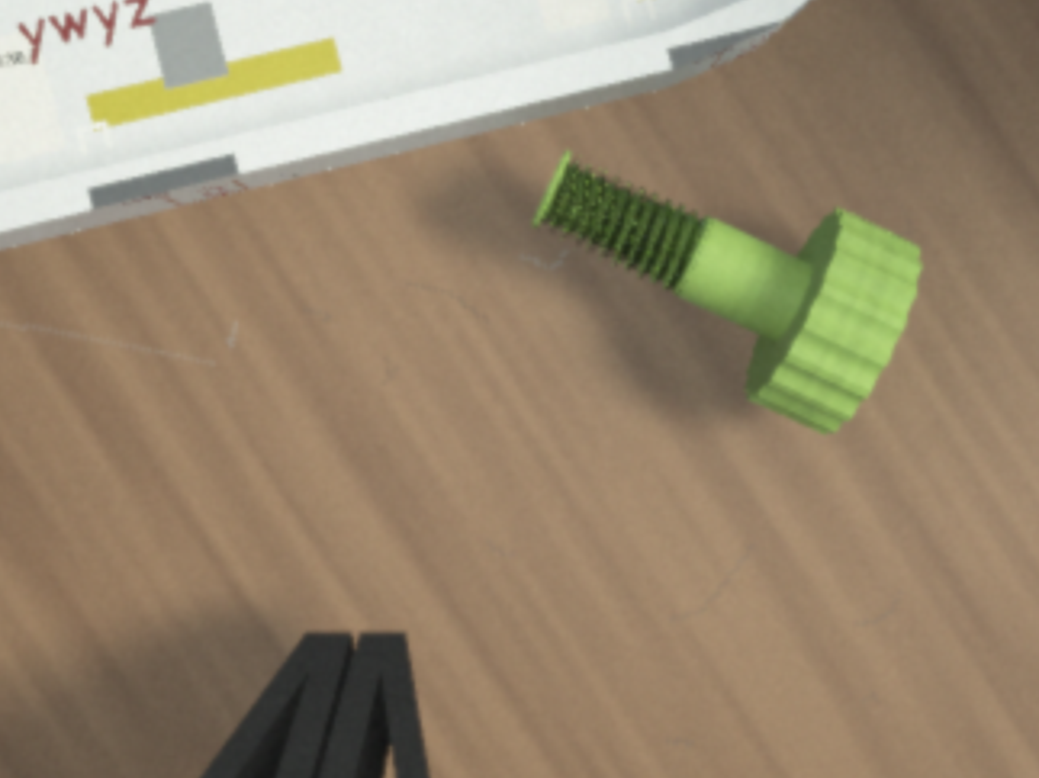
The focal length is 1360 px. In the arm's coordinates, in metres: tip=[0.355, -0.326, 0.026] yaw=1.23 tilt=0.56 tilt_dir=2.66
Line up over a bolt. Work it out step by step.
Bolt: pixel (760, 287)
Spot straight below the gripper: (371, 637)
Offset right in the image ~ 0.035 m
Offset up in the image ~ 0.034 m
Image right, in the arm's axes = (cos(yaw), sin(yaw)) = (cos(1.23), sin(1.23)) = (0.334, 0.942)
Image up, in the arm's axes = (-sin(yaw), cos(yaw)) = (-0.942, 0.334)
Move = offset right * image right + offset up * image up = 0.035 * (0.334, 0.942) + 0.034 * (-0.942, 0.334) = (-0.020, 0.044) m
Target = tip + move = (0.355, -0.326) + (-0.020, 0.044) = (0.335, -0.282) m
Distance to move = sqrt((-0.020)**2 + 0.044**2) = 0.048 m
Lined up before the move (within 0.02 m)? 0.048 >= 0.02, so no
